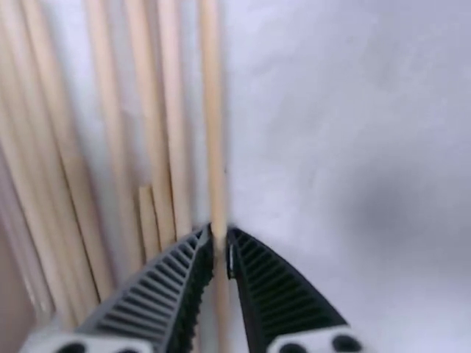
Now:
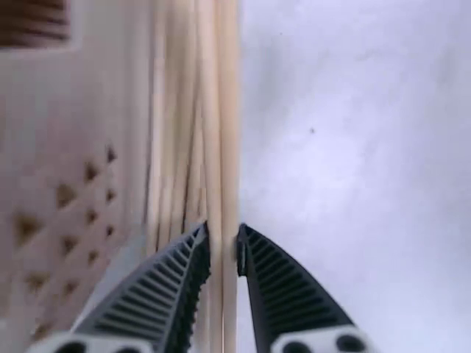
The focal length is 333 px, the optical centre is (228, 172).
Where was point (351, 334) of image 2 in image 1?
on the gripper
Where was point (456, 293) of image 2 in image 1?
[461, 311]
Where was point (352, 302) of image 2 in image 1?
hidden
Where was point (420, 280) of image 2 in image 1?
[414, 305]
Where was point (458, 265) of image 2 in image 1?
[459, 282]
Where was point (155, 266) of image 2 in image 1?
on the gripper
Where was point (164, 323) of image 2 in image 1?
on the gripper
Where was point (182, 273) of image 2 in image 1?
on the gripper
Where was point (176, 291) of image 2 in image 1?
on the gripper
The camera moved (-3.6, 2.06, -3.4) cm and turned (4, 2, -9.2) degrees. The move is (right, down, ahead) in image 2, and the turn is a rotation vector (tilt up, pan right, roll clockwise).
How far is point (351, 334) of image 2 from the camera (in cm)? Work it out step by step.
Match in image 1: it moves with the camera, so can't triangulate
Depth by eye ≈ 7.9 cm
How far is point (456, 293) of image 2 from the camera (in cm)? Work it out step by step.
Match in image 1: (461, 311)
Lens distortion: small
Corrected for the turn = (461, 311) rotated by (-4, -2, 9.2) degrees = (425, 371)
Parallax in y = 371 - 293 = 78 px
Pixels from centre = 371 - 172 = 199 px
Depth = (focal length · move down - pixels from centre · move ahead) / parallax = (333 · 2.06 - 199 · (-3.4)) / 78 = (685.98 - (-676.6)) / 78 = 1362.58 / 78 = 17.5 cm
